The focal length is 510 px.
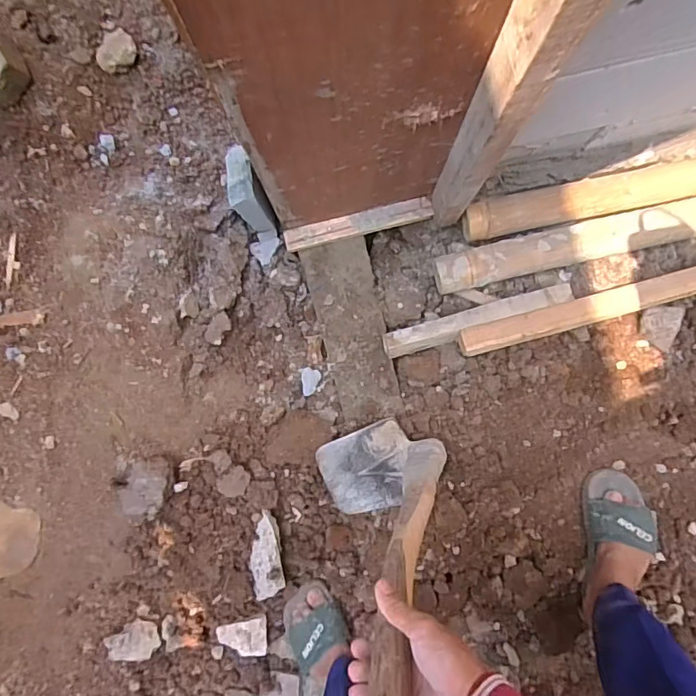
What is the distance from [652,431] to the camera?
0.97 meters

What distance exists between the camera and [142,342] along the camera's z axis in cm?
87.7

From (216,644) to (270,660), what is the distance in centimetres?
11.1

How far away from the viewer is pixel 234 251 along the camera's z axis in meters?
0.92

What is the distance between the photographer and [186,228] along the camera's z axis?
2.891 feet

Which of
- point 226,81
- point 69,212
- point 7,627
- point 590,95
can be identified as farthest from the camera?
point 7,627

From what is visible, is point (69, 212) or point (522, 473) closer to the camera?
point (69, 212)

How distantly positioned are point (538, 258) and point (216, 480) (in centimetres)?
70.5

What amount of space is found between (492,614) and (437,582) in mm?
136

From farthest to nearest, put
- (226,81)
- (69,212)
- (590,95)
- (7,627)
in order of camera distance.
(7,627), (69,212), (590,95), (226,81)

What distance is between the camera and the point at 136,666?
3.195ft

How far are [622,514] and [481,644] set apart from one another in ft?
1.18

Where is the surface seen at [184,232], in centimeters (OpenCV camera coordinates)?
(-28.2, -19.9, 88.1)

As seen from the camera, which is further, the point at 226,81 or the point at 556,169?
the point at 556,169

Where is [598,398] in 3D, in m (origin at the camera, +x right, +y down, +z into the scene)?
(0.483, 0.097, 0.985)

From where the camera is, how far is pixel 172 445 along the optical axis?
3.037ft

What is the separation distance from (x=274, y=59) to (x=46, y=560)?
3.017 ft

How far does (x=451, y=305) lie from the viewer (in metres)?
1.03

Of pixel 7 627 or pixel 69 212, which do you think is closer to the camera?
pixel 69 212

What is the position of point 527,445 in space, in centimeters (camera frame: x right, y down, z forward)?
(35.2, 19.1, 100.2)

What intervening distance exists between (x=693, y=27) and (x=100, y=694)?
1426 millimetres

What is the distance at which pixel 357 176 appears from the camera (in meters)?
0.76

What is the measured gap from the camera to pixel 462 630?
0.99m
